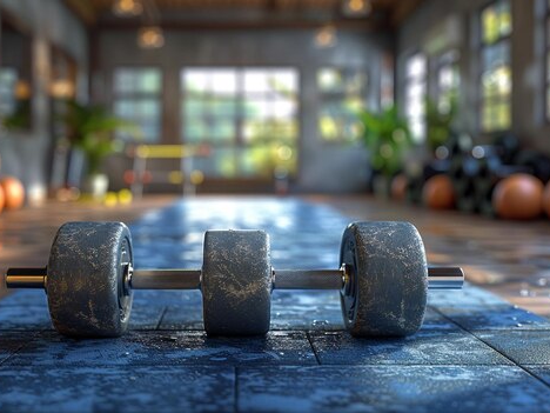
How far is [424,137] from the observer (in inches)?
416

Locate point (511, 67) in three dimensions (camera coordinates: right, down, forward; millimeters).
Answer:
(2305, -1352, 7406)

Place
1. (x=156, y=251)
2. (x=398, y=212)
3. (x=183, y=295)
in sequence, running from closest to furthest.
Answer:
(x=183, y=295) → (x=156, y=251) → (x=398, y=212)

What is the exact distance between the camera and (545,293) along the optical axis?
2.55 metres

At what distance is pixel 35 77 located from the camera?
8.99 meters

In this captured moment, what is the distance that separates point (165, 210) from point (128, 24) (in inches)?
219

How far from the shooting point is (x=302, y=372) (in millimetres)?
1461

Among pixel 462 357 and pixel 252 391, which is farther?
pixel 462 357

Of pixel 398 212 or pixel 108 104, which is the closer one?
pixel 398 212

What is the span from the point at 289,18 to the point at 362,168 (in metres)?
2.73

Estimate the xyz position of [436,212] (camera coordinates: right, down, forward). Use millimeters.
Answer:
(1575, 57, 7383)

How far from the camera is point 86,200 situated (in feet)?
31.2

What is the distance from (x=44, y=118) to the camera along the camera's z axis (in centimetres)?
962

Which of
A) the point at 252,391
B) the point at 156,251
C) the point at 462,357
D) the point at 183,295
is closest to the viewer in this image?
the point at 252,391

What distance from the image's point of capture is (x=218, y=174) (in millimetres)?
12328

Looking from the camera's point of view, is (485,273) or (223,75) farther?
(223,75)

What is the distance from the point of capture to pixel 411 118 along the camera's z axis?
11.4 meters

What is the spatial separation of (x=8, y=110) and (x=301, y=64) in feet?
15.3

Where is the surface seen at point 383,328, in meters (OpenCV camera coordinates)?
(0.25, 0.28, 1.71)

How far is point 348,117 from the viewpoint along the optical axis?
12418mm

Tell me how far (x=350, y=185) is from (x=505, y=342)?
1085cm

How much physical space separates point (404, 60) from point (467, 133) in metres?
3.42

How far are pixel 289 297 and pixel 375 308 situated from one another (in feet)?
2.53
